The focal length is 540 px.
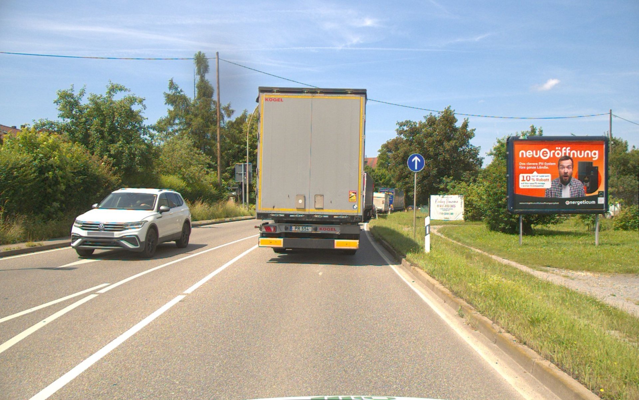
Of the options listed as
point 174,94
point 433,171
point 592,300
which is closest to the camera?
point 592,300

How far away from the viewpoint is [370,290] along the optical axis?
9.24 meters

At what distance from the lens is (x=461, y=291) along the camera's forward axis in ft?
27.0

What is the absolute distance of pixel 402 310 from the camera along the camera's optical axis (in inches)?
299

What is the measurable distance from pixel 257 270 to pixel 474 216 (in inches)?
1138

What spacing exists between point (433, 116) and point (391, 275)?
37.1 meters

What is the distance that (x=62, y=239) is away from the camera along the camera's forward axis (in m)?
17.0

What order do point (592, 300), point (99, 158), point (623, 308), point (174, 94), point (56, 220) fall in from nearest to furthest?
point (623, 308)
point (592, 300)
point (56, 220)
point (99, 158)
point (174, 94)

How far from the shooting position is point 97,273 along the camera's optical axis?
1080cm

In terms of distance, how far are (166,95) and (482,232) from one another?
33063mm

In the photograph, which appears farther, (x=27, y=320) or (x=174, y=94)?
(x=174, y=94)

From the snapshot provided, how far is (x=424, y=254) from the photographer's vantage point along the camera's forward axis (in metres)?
13.3

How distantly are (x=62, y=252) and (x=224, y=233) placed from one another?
8.99 metres

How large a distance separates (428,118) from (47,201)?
3369 centimetres

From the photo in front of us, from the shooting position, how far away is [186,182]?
3360 centimetres

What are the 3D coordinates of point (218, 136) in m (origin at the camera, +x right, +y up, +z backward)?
(-8.28, 4.46, -41.82)

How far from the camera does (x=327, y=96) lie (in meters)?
12.6

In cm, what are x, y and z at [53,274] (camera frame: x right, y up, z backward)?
(-529, -144, -1047)

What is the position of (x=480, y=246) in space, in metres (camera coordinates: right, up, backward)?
(6.17, -1.87, -21.28)

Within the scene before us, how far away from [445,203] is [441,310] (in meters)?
32.9

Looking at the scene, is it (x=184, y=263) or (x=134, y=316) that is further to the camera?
(x=184, y=263)

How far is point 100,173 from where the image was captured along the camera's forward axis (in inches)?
825
